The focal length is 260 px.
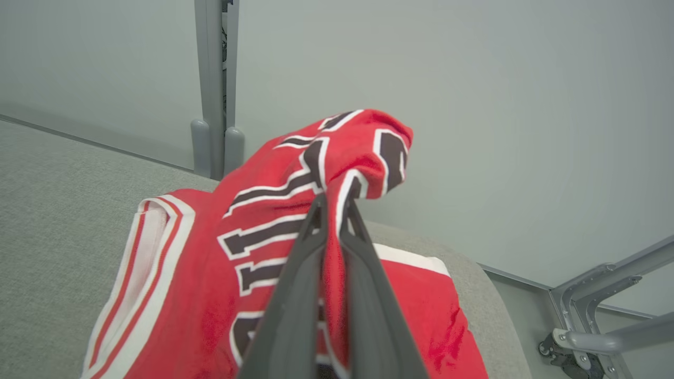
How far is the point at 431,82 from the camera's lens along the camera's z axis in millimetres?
432

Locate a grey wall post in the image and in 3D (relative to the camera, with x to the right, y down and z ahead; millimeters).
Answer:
(212, 90), at (-227, -178, 473)

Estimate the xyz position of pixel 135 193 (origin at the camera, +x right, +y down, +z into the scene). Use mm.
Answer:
(-193, 7, 244)

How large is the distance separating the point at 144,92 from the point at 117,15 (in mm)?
130

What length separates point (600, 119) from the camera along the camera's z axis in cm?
42.7

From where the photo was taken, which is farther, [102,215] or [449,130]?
[449,130]

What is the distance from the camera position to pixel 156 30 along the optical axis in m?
0.40

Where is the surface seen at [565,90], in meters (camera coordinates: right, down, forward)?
(0.387, -0.160, 0.417)

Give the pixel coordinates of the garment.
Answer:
(210, 262)

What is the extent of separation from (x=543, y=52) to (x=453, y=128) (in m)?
0.17

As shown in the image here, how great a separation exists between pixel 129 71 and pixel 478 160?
2.262 ft

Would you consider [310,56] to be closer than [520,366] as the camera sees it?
No

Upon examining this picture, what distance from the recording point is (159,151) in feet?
1.88

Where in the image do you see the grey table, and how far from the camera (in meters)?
(53, 210), 0.202 meters

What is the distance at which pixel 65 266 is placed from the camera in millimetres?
177

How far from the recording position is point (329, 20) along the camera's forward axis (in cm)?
38.0

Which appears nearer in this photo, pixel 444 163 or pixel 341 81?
pixel 341 81

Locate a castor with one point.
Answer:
(594, 368)

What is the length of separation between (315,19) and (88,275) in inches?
15.82

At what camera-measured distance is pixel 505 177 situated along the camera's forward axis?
0.55m

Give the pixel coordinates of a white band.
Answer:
(412,259)

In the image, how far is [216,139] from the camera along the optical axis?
1.788ft
